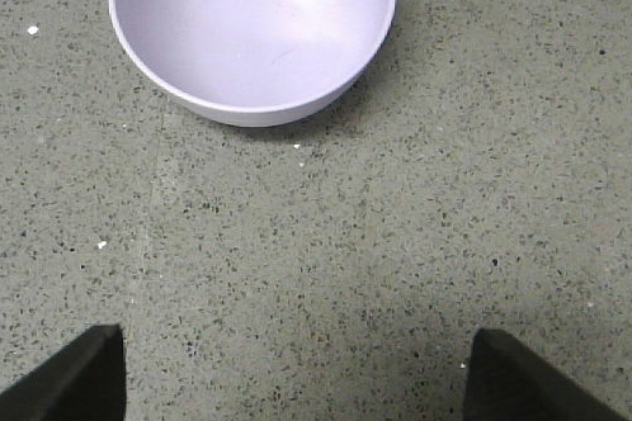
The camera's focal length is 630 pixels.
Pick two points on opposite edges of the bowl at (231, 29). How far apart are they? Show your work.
Physical size ≈ 12.3 cm
Edges: (114, 29), (388, 29)
Apparent size = 388 − 114 = 274 px
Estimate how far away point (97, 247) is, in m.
0.311
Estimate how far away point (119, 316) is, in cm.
30.1
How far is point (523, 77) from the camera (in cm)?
34.2
